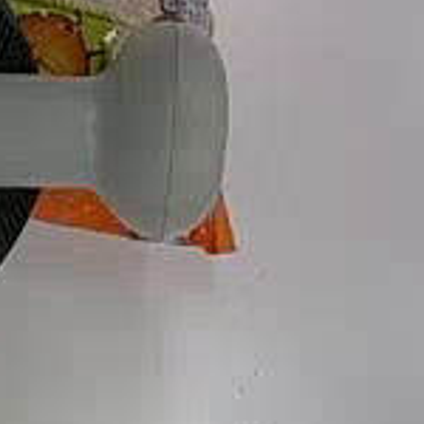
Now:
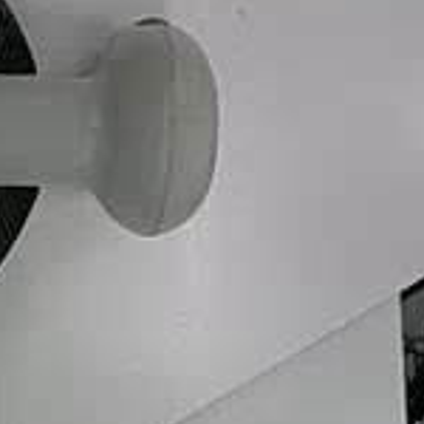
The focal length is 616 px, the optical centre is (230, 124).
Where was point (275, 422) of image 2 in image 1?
out of view
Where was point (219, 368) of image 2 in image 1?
out of view
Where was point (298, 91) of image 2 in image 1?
out of view
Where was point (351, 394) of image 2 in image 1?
out of view
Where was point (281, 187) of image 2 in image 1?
out of view
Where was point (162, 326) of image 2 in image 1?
out of view
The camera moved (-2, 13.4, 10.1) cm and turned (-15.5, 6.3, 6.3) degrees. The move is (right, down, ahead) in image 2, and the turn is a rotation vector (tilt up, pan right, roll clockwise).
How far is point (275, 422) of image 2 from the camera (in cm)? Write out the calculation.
Same point in image 1: out of view, so can't triangulate
Estimated depth ≈ 36.2 cm
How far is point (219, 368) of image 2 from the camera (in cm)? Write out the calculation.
Same point in image 1: out of view, so can't triangulate
Estimated depth ≈ 29.3 cm
